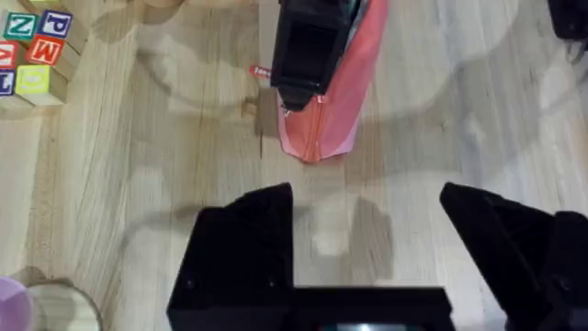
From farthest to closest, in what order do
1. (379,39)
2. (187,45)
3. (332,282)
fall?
(187,45)
(332,282)
(379,39)

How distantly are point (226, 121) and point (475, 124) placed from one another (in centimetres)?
29.0

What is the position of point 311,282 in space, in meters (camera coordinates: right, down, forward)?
(0.021, 0.115, 0.340)

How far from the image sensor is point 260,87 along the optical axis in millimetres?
380

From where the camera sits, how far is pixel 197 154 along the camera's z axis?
358mm

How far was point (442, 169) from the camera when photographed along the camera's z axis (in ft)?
1.24

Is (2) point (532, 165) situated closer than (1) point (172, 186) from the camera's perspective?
No

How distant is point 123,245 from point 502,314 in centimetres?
39.5

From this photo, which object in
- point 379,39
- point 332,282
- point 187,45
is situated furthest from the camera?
point 187,45

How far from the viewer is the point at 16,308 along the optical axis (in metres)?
0.27

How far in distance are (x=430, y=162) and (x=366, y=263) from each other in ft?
0.45

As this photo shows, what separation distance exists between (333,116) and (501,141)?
0.719ft

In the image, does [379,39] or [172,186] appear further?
[172,186]

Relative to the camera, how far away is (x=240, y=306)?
0.313 ft

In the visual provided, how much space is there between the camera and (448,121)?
0.39 metres

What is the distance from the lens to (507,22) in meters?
0.43

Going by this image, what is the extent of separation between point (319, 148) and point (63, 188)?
262mm

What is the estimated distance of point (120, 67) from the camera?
0.37m

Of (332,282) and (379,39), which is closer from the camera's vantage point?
(379,39)

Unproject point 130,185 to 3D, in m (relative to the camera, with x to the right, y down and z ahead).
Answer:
(-0.165, 0.017, 0.345)

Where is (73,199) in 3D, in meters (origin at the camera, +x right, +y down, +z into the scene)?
(-0.220, 0.030, 0.337)

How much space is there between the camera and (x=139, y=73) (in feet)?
1.22

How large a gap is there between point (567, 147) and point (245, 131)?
38.1cm
